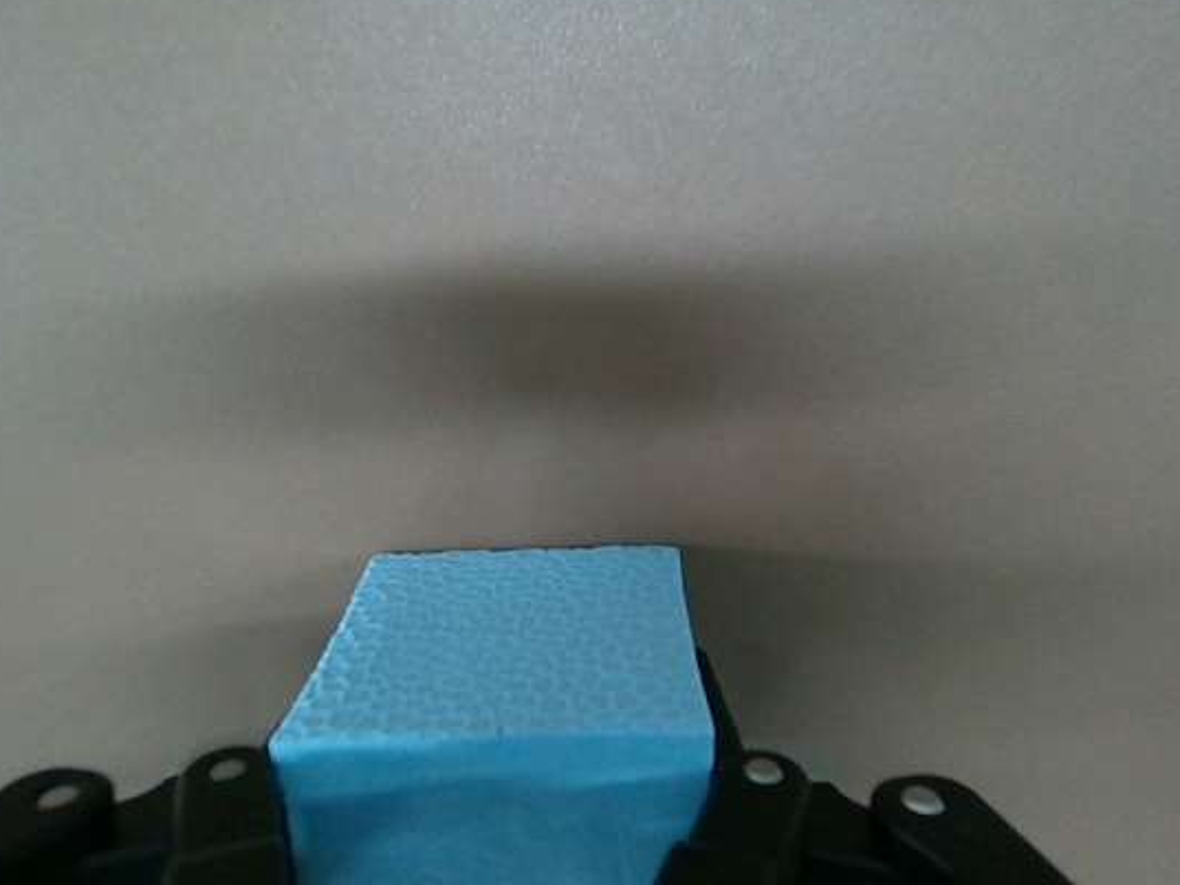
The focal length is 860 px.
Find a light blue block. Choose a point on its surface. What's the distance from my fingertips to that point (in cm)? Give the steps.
Where the fingertips would meet: at (519, 688), depth ≈ 16.4 cm
Light blue block: at (500, 720), depth ≈ 11.3 cm
Forward = object depth - fingertip depth = 11.3 - 16.4 = -5.1 cm
Right of the fingertips ≈ 0.1 cm
Down from the fingertips ≈ -1.5 cm
Total distance = √(forward² + right² + down²) = √((-5.1)² + 0.1² + (-1.5)²) = 5.3 cm
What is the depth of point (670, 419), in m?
0.151
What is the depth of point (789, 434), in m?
0.151
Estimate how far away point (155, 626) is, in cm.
16.5
